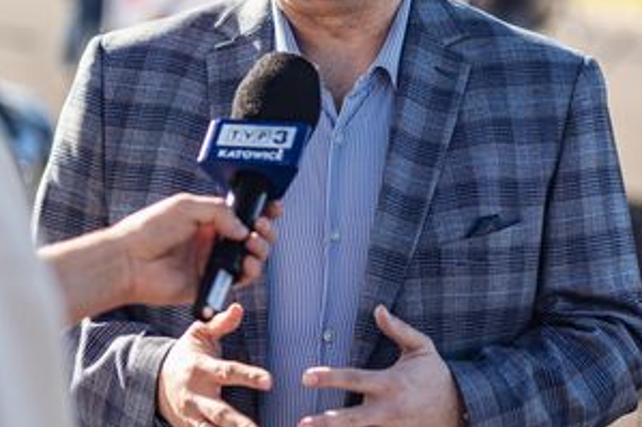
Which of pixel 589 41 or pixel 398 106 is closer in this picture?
pixel 398 106

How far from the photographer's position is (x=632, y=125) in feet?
49.0

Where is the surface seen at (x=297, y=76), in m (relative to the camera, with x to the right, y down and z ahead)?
(-0.03, -0.19, 2.06)

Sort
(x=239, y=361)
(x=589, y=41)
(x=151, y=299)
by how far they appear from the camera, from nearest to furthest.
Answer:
(x=151, y=299) < (x=239, y=361) < (x=589, y=41)

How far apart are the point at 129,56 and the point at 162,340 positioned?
468 mm

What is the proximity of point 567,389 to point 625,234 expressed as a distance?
0.92 ft

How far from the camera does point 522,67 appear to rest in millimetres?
2357

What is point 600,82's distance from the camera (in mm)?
2377

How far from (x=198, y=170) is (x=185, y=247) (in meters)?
0.50

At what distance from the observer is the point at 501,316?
226cm

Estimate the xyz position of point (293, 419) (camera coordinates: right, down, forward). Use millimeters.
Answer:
(-41, 299, 2221)

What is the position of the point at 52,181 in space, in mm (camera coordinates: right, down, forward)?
(-420, -51, 2379)

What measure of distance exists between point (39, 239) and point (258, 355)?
417 mm

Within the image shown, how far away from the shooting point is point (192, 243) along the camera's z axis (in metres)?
1.79

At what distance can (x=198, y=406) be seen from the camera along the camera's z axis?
2054mm

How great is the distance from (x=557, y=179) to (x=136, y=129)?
64cm

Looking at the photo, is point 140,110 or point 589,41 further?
point 589,41

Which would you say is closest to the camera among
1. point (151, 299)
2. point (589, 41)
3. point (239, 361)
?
point (151, 299)

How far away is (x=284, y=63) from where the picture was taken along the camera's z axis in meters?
2.07

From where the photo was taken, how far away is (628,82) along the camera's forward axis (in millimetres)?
19218

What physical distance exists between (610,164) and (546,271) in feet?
0.65

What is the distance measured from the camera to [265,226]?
1.79 metres

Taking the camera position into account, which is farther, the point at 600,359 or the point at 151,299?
the point at 600,359
